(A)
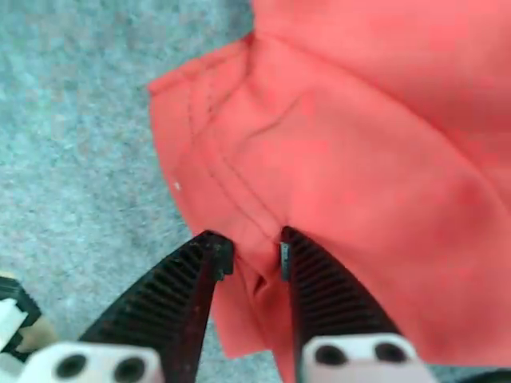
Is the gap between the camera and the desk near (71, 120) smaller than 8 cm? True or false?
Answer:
False
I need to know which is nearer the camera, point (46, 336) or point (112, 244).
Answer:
point (112, 244)
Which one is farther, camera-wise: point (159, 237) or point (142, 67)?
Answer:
point (159, 237)
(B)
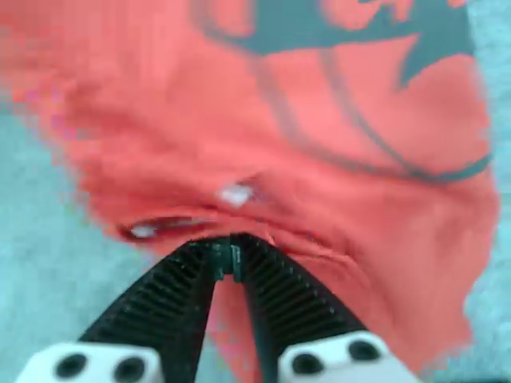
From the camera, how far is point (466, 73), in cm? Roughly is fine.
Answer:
12
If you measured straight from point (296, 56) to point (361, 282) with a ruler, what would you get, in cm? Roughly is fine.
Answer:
10
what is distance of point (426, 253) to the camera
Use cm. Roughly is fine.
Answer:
15
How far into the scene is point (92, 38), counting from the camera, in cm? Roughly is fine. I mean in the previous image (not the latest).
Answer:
9
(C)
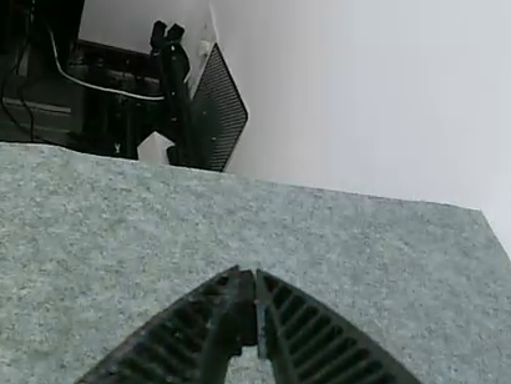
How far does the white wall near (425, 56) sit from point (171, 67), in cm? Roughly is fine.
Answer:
90
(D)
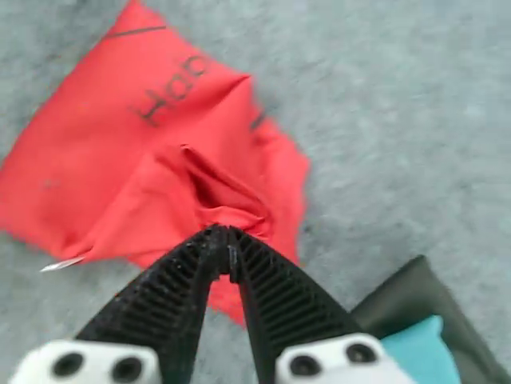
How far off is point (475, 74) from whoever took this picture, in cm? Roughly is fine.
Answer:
27
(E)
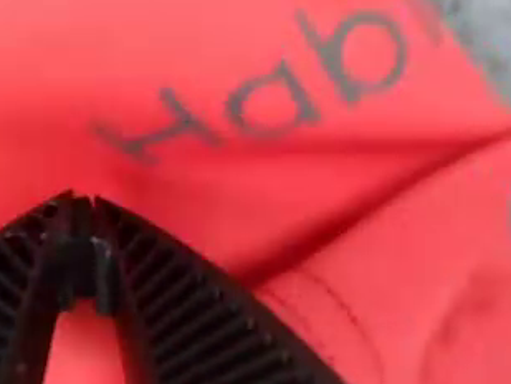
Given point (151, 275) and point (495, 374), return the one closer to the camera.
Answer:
point (151, 275)
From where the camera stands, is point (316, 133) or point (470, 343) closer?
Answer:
point (316, 133)
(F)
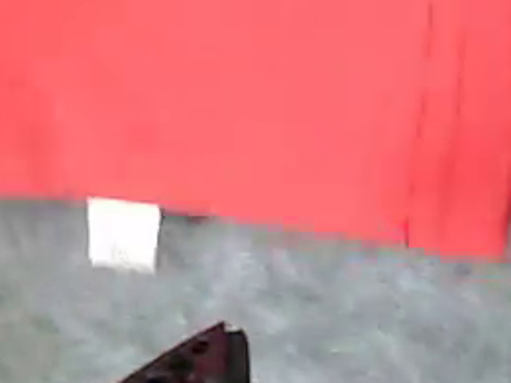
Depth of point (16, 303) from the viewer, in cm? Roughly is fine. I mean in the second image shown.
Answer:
16
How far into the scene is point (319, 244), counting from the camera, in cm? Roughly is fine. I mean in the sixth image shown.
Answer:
20
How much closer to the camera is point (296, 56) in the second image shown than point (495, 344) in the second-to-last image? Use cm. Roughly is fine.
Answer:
5
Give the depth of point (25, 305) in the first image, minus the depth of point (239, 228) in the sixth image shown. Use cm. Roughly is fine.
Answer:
-6
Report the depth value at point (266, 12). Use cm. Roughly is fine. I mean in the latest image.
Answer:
18
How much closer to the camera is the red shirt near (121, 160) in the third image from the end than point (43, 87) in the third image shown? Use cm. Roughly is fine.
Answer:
123
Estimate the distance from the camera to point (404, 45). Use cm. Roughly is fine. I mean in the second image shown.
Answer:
12
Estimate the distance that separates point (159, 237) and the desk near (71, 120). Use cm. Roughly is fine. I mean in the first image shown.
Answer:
4
